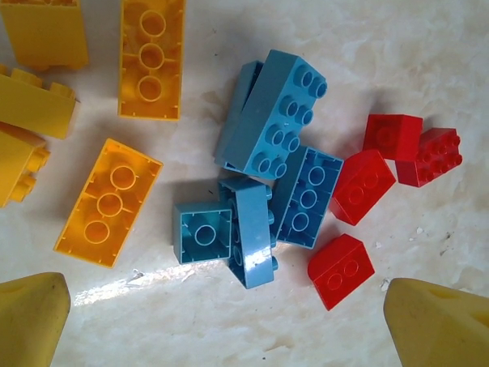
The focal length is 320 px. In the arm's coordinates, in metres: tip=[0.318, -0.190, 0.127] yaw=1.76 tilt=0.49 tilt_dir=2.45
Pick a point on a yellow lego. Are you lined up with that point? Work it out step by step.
Yellow lego: pixel (153, 12)
Going straight down, the gripper lands at: (157, 205)
Error right in the picture ≈ -0.003 m
Error up in the picture ≈ 0.105 m
Picture right, in the arm's axes = (cos(yaw), sin(yaw)) = (cos(1.76), sin(1.76)) = (-0.188, 0.982)
Picture up, in the arm's axes = (-sin(yaw), cos(yaw)) = (-0.982, -0.188)
Move = error right * picture right + error up * picture up = -0.003 * (-0.188, 0.982) + 0.105 * (-0.982, -0.188) = (-0.103, -0.023) m
New position = tip + move = (0.318, -0.190) + (-0.103, -0.023) = (0.215, -0.213) m
Distance to move = sqrt((-0.103)^2 + (-0.023)^2) = 0.106 m
Lined up (within 0.02 m)? 0.106 >= 0.02, so no
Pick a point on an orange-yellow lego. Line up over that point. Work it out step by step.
Orange-yellow lego: pixel (125, 174)
Going straight down, the gripper lands at: (157, 205)
Error right in the picture ≈ -0.020 m
Error up in the picture ≈ 0.023 m
Picture right, in the arm's axes = (cos(yaw), sin(yaw)) = (cos(1.76), sin(1.76)) = (-0.188, 0.982)
Picture up, in the arm's axes = (-sin(yaw), cos(yaw)) = (-0.982, -0.188)
Move = error right * picture right + error up * picture up = -0.020 * (-0.188, 0.982) + 0.023 * (-0.982, -0.188) = (-0.019, -0.024) m
New position = tip + move = (0.318, -0.190) + (-0.019, -0.024) = (0.299, -0.214) m
Distance to move = sqrt((-0.019)^2 + (-0.024)^2) = 0.031 m
Already lined up (within 0.02 m)? 0.031 >= 0.02, so no
